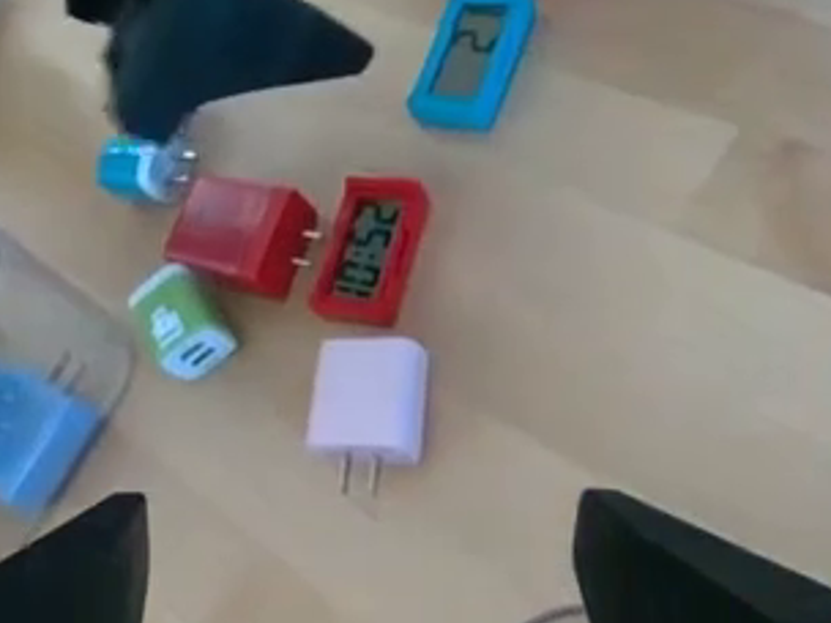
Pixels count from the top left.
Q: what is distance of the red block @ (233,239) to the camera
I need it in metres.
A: 0.393 m or so.
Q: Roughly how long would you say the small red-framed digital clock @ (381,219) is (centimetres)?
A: Maybe 6.4 cm.
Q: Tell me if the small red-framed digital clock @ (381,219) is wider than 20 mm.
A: yes
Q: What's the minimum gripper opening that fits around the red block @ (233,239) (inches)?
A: Somewhere near 2.5 in.
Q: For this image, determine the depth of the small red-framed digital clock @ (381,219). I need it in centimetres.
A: Close to 37.9 cm.
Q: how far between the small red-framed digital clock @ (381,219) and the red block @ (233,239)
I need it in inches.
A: 2.6 in or so.
